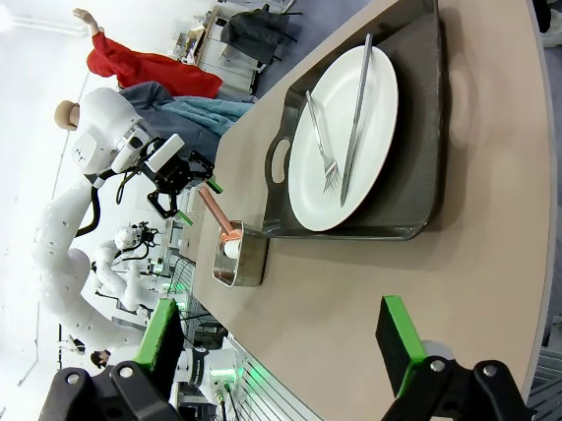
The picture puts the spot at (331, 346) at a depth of 16.3 inches.
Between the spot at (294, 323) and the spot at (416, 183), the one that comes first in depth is the spot at (416, 183).
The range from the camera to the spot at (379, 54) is 15.9 inches.
